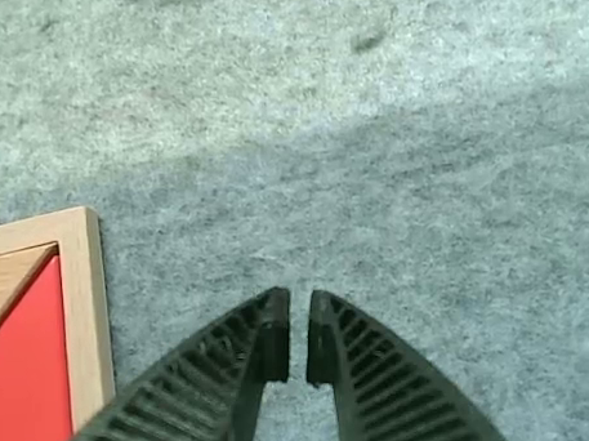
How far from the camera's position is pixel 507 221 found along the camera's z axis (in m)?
0.175

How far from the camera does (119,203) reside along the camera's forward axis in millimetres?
197

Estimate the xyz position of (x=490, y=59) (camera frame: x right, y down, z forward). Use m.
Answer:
(0.065, -0.053, 0.188)

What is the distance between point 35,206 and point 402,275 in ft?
0.408

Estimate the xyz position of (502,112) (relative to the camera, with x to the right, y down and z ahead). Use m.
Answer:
(0.067, -0.035, 0.183)

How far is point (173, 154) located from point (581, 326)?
13.8 cm

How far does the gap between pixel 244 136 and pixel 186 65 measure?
1.41 inches

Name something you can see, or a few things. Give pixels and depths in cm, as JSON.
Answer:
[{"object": "red triangle", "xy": [10, 390], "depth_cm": 17.7}]

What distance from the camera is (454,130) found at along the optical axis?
0.184 m

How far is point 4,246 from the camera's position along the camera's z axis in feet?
0.625

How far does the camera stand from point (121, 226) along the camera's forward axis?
0.195 metres

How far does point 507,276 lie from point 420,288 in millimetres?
26

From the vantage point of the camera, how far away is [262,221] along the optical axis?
0.187m

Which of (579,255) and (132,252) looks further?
(132,252)

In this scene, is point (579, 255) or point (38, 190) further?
point (38, 190)

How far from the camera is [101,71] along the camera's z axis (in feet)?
0.692

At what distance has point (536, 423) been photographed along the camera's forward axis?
16.0 centimetres
